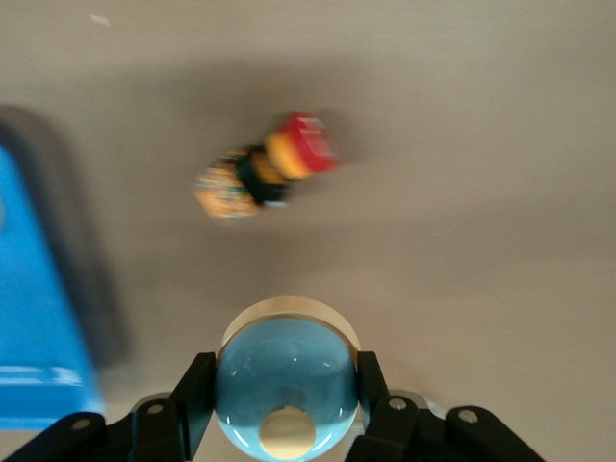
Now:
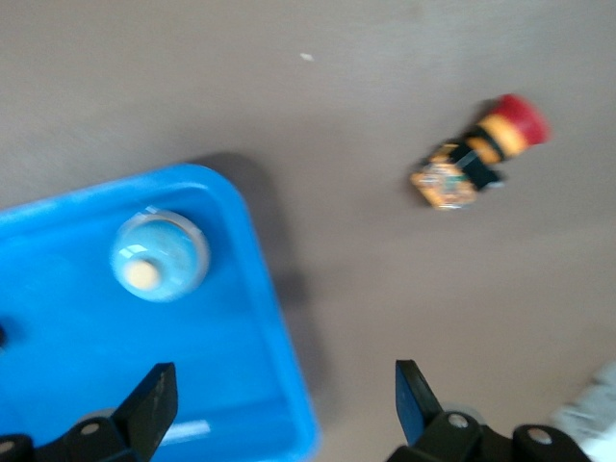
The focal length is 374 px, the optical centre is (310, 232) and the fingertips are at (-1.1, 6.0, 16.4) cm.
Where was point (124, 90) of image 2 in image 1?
out of view
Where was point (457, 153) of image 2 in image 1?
[240, 163]
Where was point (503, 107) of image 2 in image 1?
[290, 127]
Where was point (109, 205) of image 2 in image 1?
out of view
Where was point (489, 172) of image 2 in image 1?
[269, 190]
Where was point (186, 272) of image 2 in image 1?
out of view
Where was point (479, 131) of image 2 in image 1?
[262, 146]
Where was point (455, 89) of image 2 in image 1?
[257, 93]
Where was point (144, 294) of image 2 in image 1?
out of view
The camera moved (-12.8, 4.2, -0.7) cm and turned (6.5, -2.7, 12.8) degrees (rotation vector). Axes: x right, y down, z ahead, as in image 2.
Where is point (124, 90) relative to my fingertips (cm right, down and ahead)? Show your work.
Same point in image 1: out of view, so can't triangulate
Depth ≈ 24.3 cm
Right of the camera = (x - centre x) · depth / focal length = (124 - 310) · 24.3 / 374 = -12.1 cm
Down from the camera = (y - centre y) · depth / focal length = (90 - 232) · 24.3 / 374 = -9.2 cm
From the fingertips = (right, down, depth) - fingertips = (-12.1, -9.2, 24.3) - (-1.1, 6.0, 16.4) = (-11.0, -15.2, 7.9) cm
Is that point where the fingertips would close? no
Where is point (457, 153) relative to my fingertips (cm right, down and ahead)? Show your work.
Same point in image 1: (240, 163)
Lens distortion: small
Without the rotation = (240, 163) rotated by (-6.5, 2.7, -12.8) degrees = (250, 221)
Disparity in x = 250 - 457 = -207 px
Pixels from centre = 250 - 310 = -60 px
Depth = (focal length · move right - pixels from centre · move ahead) / disparity = (374 · (-12.8) - (-60) · (-0.7)) / (-207) = (-4787.2 - 42) / (-207) = -4829.2 / (-207) = 23.3 cm
Right of the camera = (x - centre x) · depth / focal length = (457 - 310) · 23.3 / 374 = 9.2 cm
Down from the camera = (y - centre y) · depth / focal length = (153 - 232) · 23.3 / 374 = -4.9 cm
From the fingertips = (right, down, depth) - fingertips = (9.2, -4.9, 23.3) - (-1.1, 6.0, 16.4) = (10.3, -10.9, 6.9) cm
Is that point where the fingertips would close? no
